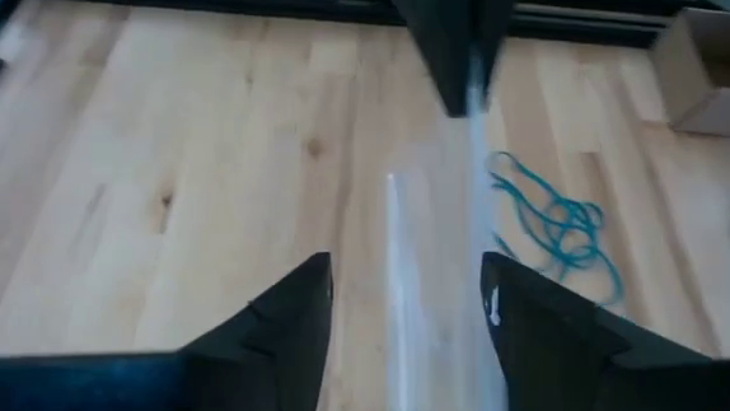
camera to the point at (284,334) distance pls
Give it in inches. Leave out the unit.
Answer: 2.6
Please tell me the depth of the point at (286,244) as seen from the camera. Give it in inches. Leave out the unit.
Answer: 11.7
What distance is the point at (305,132) from the camera at, in inches? Leave out the unit.
Answer: 13.6
What's the distance between the point at (457,244) and the point at (565,224), in inches? Leave out the unit.
Answer: 3.5
how far is the point at (692,256) from the point at (571,93) in real life
Give it in inches. Leave out the unit.
Answer: 6.8
Please tell me the depth of the point at (565,224) as seen from the camera. Give it in inches. Leave out the unit.
Answer: 12.5
